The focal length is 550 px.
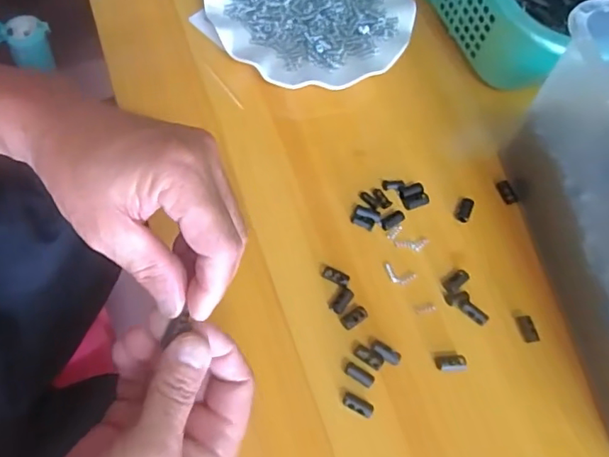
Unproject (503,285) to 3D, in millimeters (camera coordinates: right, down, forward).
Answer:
(140, 38, 442)

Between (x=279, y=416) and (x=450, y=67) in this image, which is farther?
(x=450, y=67)

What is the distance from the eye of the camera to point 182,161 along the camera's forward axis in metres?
0.243

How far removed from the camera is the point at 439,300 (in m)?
0.426

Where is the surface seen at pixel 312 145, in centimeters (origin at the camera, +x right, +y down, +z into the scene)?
(0.5, -6.9, 45.6)

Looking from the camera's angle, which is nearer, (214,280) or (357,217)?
(214,280)

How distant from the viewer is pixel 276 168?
17.26 inches

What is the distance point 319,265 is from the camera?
41.7 cm

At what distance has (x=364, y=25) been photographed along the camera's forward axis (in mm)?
486

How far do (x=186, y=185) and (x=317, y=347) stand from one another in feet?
0.636

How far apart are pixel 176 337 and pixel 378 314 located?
0.173m

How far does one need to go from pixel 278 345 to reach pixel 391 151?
0.183m

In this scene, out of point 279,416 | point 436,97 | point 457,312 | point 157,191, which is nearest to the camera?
point 157,191

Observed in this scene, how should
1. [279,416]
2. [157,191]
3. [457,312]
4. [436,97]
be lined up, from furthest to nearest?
[436,97]
[457,312]
[279,416]
[157,191]

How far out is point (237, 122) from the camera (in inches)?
17.58

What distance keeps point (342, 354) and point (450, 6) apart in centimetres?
31.8

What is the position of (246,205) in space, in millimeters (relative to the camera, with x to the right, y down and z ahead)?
(-46, -19, 424)

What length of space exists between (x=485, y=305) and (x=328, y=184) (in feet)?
0.454

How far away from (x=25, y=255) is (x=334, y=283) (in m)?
0.256

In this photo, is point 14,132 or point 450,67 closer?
point 14,132

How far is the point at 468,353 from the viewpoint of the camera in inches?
16.32

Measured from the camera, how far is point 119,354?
29.9 centimetres

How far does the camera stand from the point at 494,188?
46.8cm
